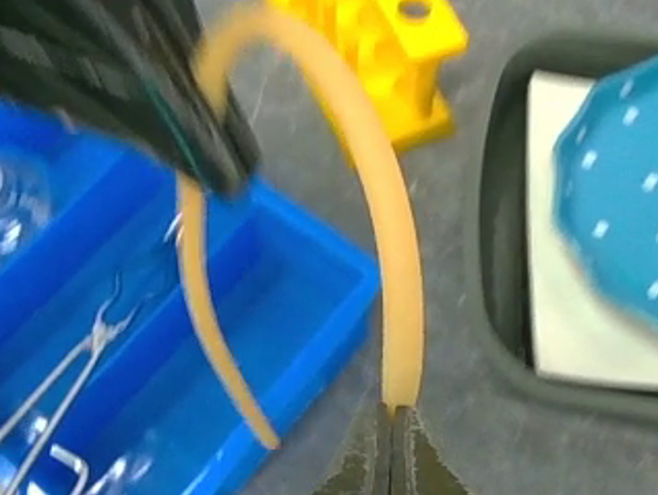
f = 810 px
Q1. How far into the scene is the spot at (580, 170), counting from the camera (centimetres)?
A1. approximately 49.1 cm

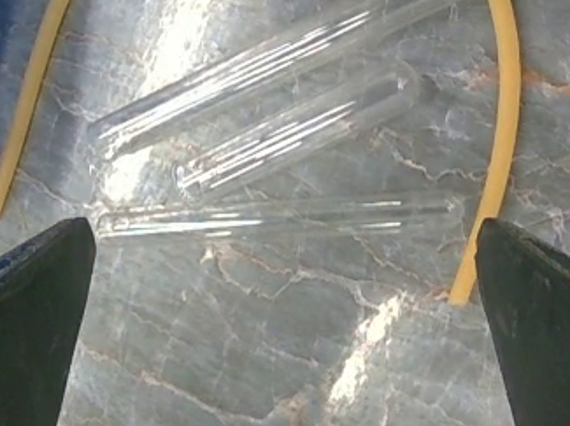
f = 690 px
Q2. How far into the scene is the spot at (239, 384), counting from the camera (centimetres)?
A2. approximately 30.3 cm

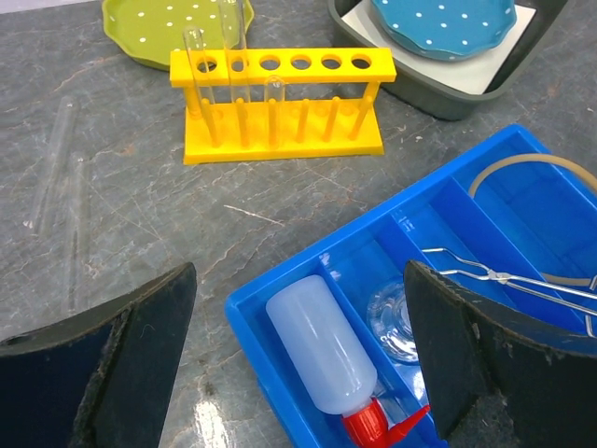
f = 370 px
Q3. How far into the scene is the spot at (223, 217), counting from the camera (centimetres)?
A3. approximately 39.5 cm

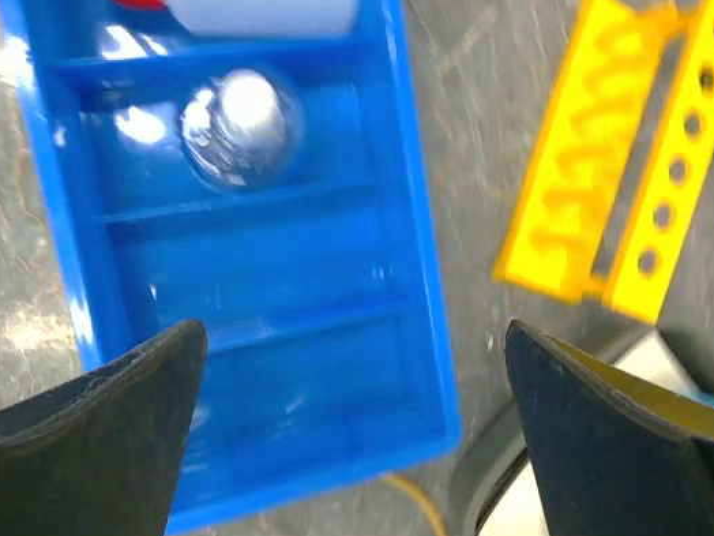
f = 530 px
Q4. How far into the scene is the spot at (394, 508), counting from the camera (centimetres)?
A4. approximately 41.5 cm

